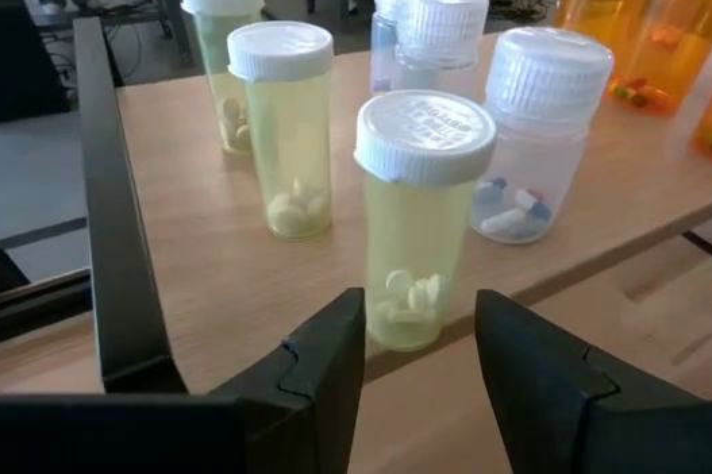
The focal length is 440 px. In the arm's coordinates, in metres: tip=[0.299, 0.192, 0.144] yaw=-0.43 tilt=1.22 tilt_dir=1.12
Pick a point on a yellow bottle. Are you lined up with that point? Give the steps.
Yellow bottle: at (418, 219)
Going straight down, the gripper lands at: (428, 311)
Error right in the picture ≈ -0.005 m
Error up in the picture ≈ 0.002 m
Picture right, in the arm's axes = (cos(yaw), sin(yaw)) = (cos(-0.43), sin(-0.43)) = (0.909, -0.417)
Picture up, in the arm's axes = (-sin(yaw), cos(yaw)) = (0.417, 0.909)
Move = error right × picture right + error up × picture up = -0.005 × (0.909, -0.417) + 0.002 × (0.417, 0.909) = (-0.004, 0.004) m
Goal = tip + move = (0.299, 0.192) + (-0.004, 0.004) = (0.295, 0.196) m
Length of the move = √((-0.004)² + 0.004²) = 0.006 m
Lined up (within 0.02 m)? 0.006 < 0.02, so yes
